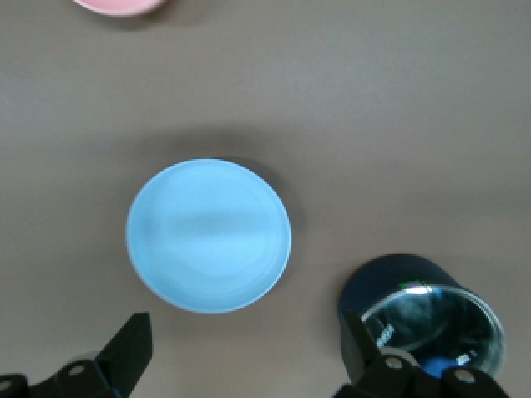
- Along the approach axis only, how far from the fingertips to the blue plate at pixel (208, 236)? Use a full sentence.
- Depth-wise, along the approach, the blue plate at pixel (208, 236) lies in front of the fingers by 243 millimeters.
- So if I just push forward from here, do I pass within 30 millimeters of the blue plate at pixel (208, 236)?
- no
